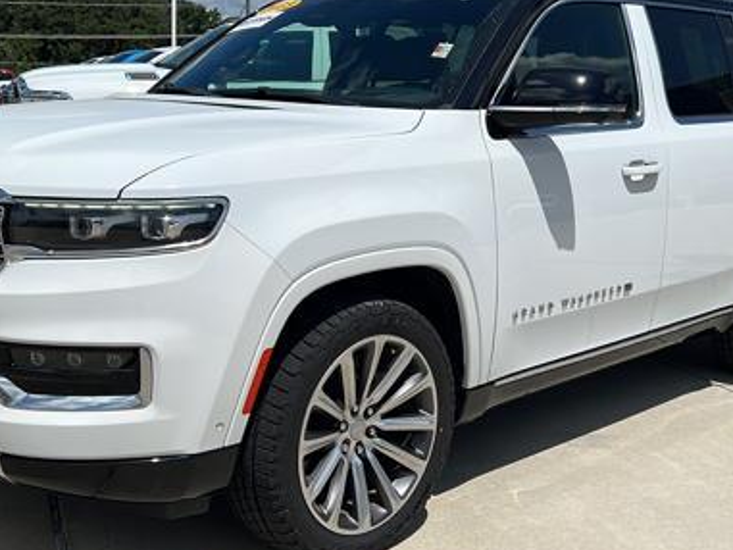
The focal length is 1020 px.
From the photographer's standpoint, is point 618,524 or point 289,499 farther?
point 618,524

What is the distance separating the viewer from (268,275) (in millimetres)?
2845

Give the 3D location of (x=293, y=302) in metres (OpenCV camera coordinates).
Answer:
(-0.21, 0.08, 2.93)

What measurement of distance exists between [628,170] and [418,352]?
4.22 feet

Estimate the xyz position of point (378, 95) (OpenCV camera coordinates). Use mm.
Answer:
(42, -653, 3702)

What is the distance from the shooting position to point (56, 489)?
9.23ft

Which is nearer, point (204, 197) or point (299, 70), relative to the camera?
point (204, 197)

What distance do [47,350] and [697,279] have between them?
3.04 m

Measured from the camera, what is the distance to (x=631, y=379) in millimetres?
5588

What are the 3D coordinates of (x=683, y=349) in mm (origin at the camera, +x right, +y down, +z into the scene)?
(1947, 453, 6335)

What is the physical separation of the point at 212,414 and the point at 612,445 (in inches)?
91.1

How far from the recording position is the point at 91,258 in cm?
269

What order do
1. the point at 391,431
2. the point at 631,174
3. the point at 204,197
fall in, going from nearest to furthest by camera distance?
the point at 204,197
the point at 391,431
the point at 631,174

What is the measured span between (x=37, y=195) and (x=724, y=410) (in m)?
3.68

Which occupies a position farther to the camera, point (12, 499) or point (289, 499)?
point (12, 499)

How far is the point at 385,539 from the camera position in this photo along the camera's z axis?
344 centimetres

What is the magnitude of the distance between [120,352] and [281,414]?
541 millimetres

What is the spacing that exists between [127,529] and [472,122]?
184 cm

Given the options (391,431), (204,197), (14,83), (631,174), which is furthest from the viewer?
(14,83)

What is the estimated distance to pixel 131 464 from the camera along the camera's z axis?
2.78 meters

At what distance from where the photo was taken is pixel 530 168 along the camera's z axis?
3.64 m

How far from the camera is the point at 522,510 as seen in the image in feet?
12.6

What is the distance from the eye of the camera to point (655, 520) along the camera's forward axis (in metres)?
3.81
